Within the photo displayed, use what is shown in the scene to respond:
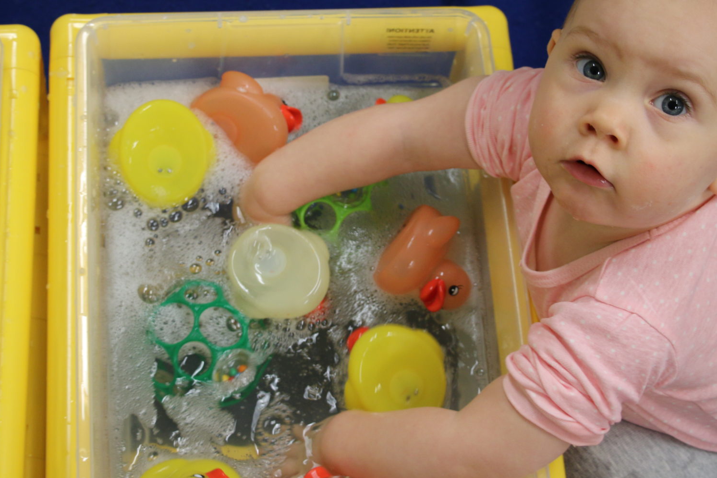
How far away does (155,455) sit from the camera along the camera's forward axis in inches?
25.7

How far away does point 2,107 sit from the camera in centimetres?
66

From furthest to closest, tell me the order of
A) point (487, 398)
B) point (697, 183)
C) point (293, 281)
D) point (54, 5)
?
point (54, 5) → point (293, 281) → point (487, 398) → point (697, 183)

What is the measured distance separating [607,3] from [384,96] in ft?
1.21

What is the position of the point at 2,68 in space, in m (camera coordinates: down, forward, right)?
(-0.15, 0.68, -0.31)

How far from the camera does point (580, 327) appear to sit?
52cm

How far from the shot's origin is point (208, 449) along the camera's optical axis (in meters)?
0.66

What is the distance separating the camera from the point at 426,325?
71cm

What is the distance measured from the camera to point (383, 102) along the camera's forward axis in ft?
2.48

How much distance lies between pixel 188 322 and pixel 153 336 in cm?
3

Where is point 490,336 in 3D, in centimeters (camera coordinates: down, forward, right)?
(9, 70, 12)

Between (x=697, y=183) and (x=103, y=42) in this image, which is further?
(x=103, y=42)

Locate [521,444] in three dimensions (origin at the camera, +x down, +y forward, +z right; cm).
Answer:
(14, 55, 11)

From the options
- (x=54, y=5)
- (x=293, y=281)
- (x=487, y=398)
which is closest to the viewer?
(x=487, y=398)

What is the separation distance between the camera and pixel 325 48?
77 centimetres

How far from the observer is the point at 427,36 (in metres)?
0.77

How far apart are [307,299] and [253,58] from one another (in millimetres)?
255

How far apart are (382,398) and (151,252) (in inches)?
9.8

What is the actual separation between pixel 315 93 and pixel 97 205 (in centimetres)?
25

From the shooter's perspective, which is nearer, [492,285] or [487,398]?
[487,398]

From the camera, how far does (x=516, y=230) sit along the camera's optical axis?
0.68 metres

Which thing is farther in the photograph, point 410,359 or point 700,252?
point 410,359

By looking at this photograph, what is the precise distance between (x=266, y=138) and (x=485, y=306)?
26cm
